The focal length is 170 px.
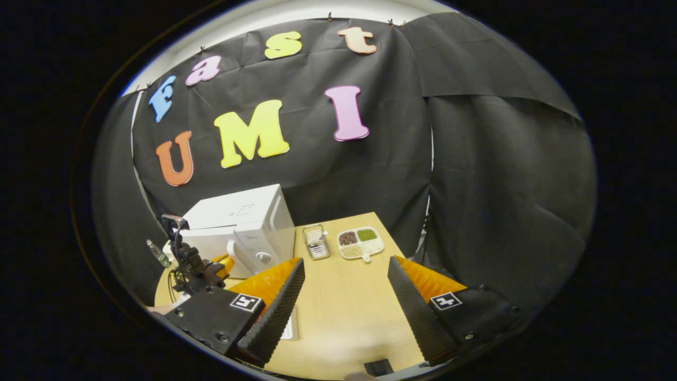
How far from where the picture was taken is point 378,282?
17.28 inches

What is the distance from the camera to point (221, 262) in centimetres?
33.2

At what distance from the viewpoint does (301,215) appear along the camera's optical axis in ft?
2.823

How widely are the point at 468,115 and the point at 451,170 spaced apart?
1.137ft

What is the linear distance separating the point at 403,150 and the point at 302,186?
1.843ft

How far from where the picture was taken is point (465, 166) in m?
0.645

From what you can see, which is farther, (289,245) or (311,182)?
(311,182)

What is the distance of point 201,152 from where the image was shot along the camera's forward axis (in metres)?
0.615

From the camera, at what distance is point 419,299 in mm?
71

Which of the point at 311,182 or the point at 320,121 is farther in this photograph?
the point at 311,182

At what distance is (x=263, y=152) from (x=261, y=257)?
541 mm

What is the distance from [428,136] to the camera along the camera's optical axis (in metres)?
0.797

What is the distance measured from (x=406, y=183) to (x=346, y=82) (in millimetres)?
689

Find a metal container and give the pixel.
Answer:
[316, 241]

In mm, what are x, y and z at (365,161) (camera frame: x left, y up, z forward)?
(-119, 189, 808)

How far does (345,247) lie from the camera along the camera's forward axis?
59.9 cm

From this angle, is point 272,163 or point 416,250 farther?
point 416,250

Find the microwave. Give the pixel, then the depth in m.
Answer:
(240, 222), 0.396 m

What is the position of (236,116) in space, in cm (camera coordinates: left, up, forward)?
(50.7, 43.2, 61.2)
